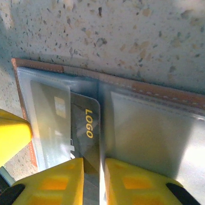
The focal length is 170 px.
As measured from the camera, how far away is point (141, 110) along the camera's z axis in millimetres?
68

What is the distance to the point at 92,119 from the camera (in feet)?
0.258

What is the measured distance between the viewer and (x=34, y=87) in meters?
0.102

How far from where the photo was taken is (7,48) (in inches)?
5.28

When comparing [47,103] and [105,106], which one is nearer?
[105,106]

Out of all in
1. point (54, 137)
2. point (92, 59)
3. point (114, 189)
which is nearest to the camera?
point (114, 189)

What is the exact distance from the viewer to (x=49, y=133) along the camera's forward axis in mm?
108

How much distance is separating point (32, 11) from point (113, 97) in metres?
0.074

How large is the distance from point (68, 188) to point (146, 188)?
29 mm

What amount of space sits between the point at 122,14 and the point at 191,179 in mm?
69

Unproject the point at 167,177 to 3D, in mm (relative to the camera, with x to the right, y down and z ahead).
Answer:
(27, 31, 72)

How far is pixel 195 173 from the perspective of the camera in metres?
0.064

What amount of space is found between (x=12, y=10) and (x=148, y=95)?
110 mm

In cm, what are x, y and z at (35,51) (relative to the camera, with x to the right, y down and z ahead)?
(-4.5, -3.4, 10.9)

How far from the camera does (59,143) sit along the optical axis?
10.3 cm

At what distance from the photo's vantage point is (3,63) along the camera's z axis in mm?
148

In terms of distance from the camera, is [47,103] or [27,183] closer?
[27,183]
